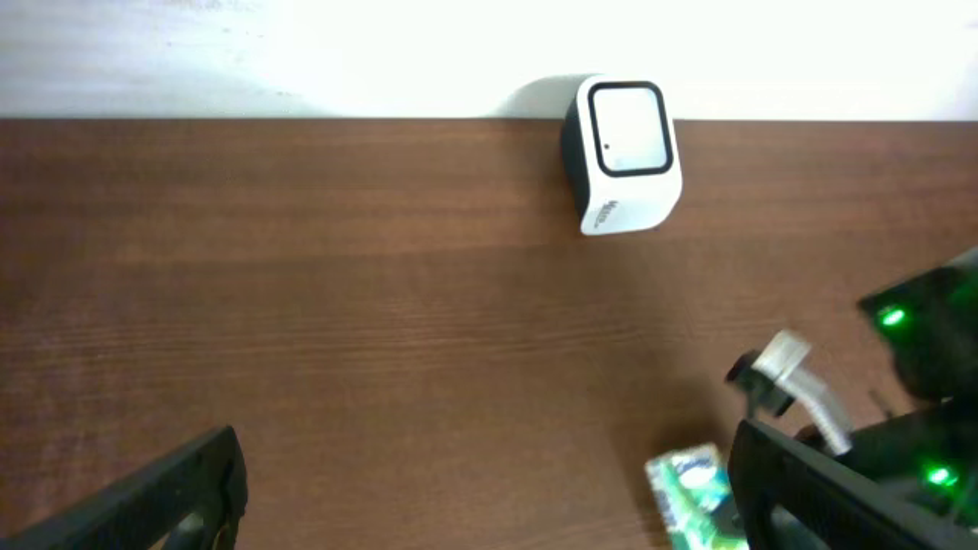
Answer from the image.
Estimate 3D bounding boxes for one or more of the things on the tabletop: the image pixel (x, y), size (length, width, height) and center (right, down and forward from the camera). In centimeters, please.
1. white cube projector: [621, 158]; [12.0, 9.1, 8.7]; [11.9, -10.6, 47.1] cm

